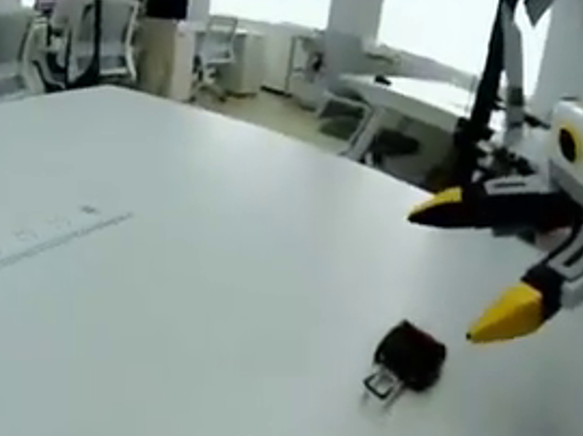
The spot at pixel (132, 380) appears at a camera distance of 27.5 centimeters.
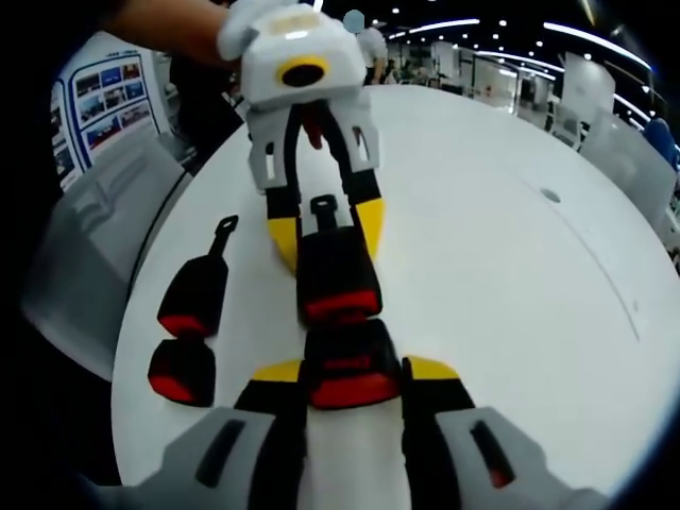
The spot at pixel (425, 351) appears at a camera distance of 12.7 centimeters.
